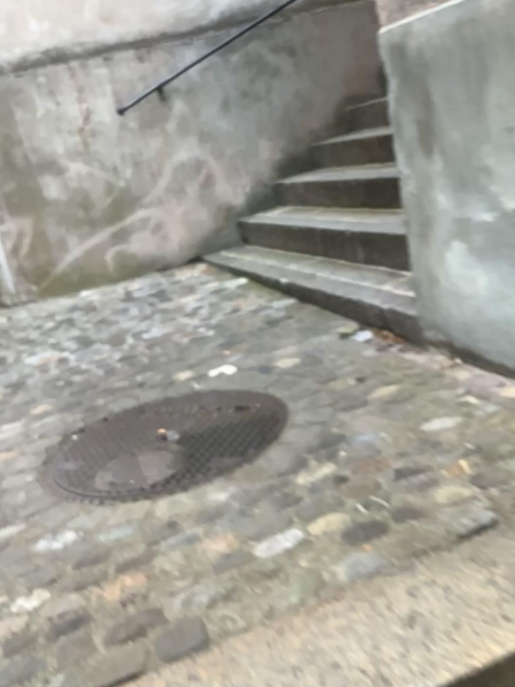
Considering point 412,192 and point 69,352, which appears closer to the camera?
point 412,192

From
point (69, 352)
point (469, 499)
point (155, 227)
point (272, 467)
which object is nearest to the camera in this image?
point (469, 499)

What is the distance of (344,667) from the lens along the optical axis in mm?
1182

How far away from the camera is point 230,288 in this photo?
389 centimetres

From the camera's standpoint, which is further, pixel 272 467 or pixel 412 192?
pixel 412 192

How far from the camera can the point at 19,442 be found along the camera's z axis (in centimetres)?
243

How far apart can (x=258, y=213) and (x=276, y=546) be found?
3.32 metres

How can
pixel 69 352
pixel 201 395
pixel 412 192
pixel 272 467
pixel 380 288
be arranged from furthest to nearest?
pixel 69 352
pixel 380 288
pixel 201 395
pixel 412 192
pixel 272 467

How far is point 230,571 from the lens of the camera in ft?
4.88

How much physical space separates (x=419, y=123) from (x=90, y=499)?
1340mm

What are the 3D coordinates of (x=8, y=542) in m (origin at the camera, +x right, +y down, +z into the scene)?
(-0.58, 0.47, 1.79)

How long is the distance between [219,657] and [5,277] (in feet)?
12.3

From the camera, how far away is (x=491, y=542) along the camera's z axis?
4.62 feet

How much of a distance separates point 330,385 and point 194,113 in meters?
3.03

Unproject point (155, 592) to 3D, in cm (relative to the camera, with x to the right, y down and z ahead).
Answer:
(-20, 48, 147)

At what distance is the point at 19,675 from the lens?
1304 mm

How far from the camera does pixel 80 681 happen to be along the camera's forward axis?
126 cm

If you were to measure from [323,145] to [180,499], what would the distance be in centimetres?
345

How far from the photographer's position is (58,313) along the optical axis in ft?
13.7

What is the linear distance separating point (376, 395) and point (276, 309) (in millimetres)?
1210

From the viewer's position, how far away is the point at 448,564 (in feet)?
4.52

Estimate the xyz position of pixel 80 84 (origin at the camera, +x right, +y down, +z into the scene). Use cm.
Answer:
(-106, -155, 465)

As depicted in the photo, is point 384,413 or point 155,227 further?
point 155,227
